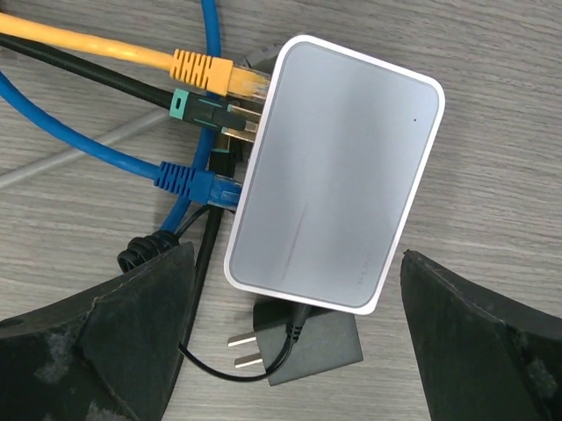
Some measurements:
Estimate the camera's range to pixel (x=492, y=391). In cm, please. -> 7.5
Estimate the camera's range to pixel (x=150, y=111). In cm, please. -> 18.1
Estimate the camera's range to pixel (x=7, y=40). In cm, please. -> 14.0
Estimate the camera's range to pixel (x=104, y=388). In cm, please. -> 8.5
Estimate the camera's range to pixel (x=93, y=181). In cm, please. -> 18.6
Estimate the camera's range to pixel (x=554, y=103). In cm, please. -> 19.4
